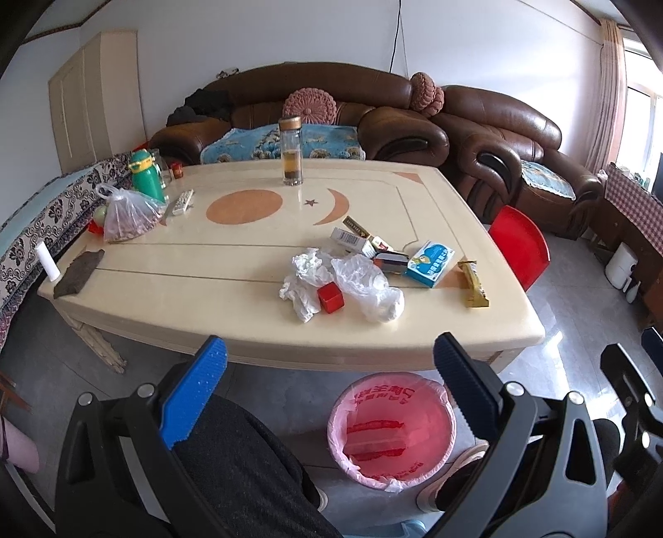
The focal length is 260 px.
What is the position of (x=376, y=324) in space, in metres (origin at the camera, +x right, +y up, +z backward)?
(0.068, -0.086, -0.372)

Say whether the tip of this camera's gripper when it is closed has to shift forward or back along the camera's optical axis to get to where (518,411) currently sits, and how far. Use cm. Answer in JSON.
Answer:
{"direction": "back", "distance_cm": 7.7}

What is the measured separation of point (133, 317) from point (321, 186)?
0.60m

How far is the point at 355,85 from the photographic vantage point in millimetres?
1504

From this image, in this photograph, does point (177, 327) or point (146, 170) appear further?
point (146, 170)

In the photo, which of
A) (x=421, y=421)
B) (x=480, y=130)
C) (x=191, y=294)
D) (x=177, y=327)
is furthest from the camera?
(x=480, y=130)

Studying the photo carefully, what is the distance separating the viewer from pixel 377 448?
0.58 m

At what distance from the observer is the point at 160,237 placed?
53.7 centimetres

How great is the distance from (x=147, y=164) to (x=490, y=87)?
250.9cm

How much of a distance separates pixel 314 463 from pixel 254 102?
7.167 ft

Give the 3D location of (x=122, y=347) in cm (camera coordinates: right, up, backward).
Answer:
(-89.0, -34.5, -77.3)

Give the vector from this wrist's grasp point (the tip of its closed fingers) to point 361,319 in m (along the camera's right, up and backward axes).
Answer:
(0.045, -0.044, -0.249)

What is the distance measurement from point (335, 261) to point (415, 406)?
424 millimetres

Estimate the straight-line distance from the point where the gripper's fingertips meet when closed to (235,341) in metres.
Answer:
0.27

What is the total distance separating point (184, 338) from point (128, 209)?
0.43 m

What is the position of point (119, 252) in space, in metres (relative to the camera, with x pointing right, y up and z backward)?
(-0.548, 0.037, -0.492)

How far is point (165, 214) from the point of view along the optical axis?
2.053 ft

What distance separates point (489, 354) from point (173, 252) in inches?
27.01

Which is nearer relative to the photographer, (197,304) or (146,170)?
(197,304)

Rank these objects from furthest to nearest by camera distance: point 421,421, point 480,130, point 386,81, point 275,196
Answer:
point 386,81, point 480,130, point 275,196, point 421,421

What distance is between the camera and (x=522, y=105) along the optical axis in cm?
139.8

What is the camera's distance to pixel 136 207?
1.717 feet

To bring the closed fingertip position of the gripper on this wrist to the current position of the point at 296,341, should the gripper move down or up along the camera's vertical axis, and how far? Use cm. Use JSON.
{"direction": "down", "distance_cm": 7.0}

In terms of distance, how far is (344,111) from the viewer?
5.122ft

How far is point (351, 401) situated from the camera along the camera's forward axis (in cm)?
48.9

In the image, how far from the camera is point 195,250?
0.50 metres

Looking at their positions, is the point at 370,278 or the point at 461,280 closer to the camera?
the point at 370,278
